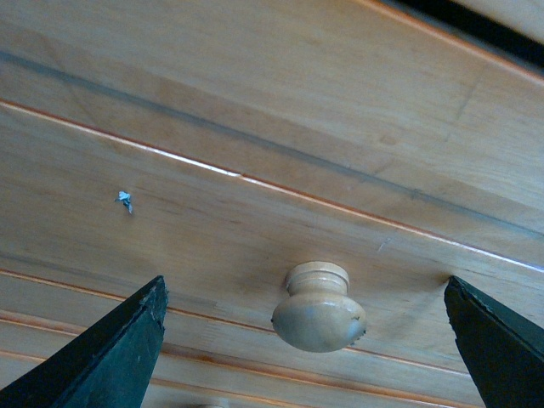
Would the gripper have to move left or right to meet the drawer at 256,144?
Left
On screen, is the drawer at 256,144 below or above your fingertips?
Above
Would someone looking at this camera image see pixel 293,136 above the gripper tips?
Yes
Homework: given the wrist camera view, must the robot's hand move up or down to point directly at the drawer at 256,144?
Up
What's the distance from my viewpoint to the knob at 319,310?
About 3.4 in
